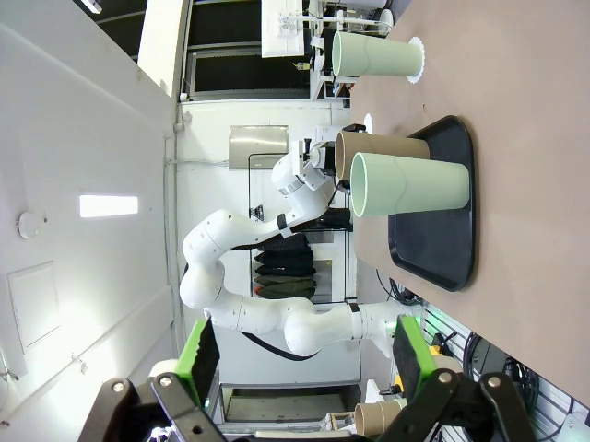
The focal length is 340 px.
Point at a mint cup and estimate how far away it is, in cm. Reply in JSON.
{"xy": [390, 184], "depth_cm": 39.8}
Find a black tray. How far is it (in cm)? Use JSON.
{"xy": [430, 243], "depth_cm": 55.2}
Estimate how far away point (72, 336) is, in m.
1.968
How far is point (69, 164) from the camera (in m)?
2.092
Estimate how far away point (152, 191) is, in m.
3.846
